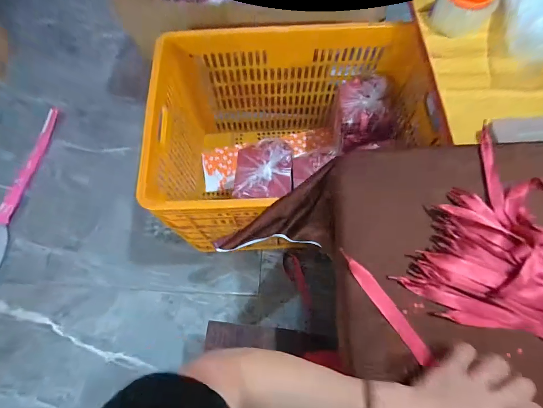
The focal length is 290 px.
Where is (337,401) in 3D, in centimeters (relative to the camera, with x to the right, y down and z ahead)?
(6.6, 19.8, 29.0)

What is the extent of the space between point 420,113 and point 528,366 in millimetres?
599

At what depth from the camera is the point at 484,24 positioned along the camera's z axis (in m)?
0.627

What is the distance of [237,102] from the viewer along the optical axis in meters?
0.953

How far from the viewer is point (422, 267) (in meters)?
0.375

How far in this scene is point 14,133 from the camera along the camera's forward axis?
4.393 feet

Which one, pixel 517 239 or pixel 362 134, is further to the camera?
pixel 362 134

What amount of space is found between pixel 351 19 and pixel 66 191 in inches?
43.56

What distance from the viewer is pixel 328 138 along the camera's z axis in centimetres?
105.9

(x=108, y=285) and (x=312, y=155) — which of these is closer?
(x=312, y=155)

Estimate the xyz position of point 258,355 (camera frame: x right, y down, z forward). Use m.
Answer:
(-0.013, 0.162, 0.311)

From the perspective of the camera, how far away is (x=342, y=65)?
2.731 ft

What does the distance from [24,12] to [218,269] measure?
155.6 centimetres

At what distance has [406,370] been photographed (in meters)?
0.345

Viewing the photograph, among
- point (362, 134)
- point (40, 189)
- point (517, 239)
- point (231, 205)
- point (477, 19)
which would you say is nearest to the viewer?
point (517, 239)

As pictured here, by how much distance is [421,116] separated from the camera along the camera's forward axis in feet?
2.466

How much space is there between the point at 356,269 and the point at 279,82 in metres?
0.684

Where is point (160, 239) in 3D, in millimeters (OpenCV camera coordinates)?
(-364, 118, 954)

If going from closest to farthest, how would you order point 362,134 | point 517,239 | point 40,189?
point 517,239 → point 362,134 → point 40,189

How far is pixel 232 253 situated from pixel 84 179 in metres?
0.609

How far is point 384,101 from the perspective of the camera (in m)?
0.835

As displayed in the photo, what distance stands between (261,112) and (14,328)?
0.998m

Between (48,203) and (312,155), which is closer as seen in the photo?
(312,155)
